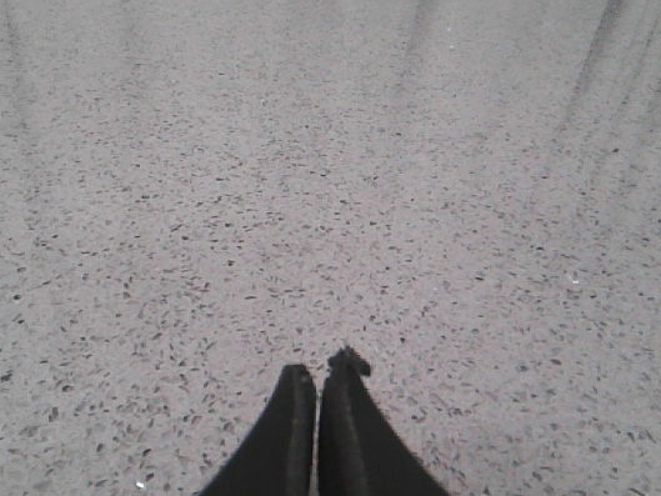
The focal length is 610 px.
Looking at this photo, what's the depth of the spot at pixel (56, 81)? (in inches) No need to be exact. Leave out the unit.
13
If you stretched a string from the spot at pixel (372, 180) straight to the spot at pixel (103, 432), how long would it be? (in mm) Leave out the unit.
155
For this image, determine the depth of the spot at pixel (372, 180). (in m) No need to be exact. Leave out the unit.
0.27
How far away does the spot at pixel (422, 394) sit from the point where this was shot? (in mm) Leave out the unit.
175
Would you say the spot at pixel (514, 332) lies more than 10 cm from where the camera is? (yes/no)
yes
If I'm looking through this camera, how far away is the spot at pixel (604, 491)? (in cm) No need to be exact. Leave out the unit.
16
